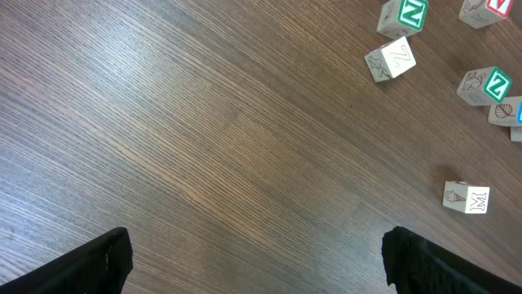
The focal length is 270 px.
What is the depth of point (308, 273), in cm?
28.4
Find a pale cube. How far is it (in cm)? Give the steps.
Position in the image: (466, 197)
Opposite edges: (463, 212), (468, 183)
Span in the image = √((468 − 463)² + (212 − 183)²) = 29 px
Real span ≈ 3.2 cm
Depth = focal length × real span / span in the image = 270 × 3.2 / 29 = 29.8 cm
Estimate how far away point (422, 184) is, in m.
0.305
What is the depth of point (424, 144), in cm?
30.1
